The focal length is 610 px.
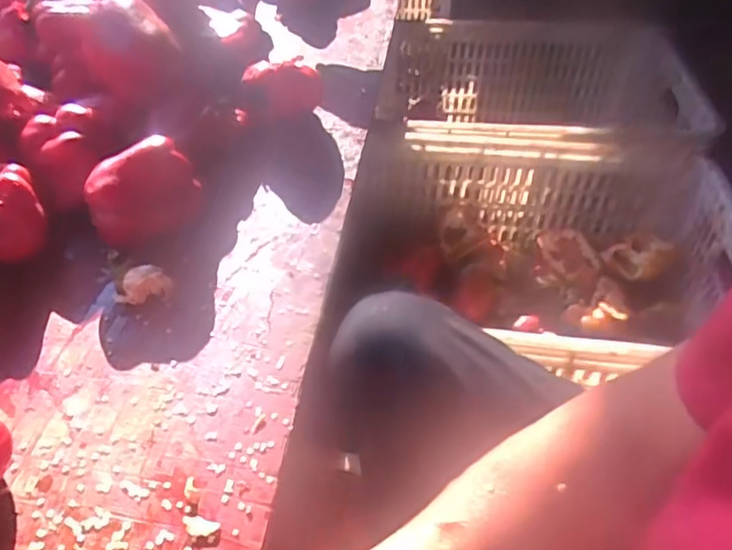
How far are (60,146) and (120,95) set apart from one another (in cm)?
10.0

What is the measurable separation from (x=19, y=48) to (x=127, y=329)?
17.04 inches

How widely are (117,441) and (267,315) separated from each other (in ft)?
0.53

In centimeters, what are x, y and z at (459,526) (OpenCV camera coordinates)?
(4.7, 12.8, 33.2)

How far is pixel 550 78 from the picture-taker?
3.833ft

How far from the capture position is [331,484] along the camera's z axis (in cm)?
51.7

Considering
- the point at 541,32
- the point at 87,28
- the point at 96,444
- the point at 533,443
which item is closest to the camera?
the point at 533,443

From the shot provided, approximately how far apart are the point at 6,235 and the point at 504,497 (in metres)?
0.49

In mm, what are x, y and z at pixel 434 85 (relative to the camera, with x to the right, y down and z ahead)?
(141, -399, 1265)

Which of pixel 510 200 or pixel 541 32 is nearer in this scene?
pixel 510 200

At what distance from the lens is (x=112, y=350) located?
523 millimetres

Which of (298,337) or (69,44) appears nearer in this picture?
(298,337)

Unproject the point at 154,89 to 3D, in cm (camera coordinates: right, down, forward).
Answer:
(-24.1, -21.1, 66.2)

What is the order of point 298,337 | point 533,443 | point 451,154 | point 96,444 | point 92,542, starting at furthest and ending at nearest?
point 451,154, point 298,337, point 96,444, point 92,542, point 533,443

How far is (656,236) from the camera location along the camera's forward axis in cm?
90.0

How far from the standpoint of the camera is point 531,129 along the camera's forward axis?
2.862 feet

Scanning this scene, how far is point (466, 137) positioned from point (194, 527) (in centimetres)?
62.1

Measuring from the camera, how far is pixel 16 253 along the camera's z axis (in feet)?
1.83

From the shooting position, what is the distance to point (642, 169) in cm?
85.0

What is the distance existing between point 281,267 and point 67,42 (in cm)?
38.0

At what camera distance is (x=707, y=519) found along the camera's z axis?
0.896ft

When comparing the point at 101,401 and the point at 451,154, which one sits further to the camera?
the point at 451,154

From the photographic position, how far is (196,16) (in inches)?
30.54
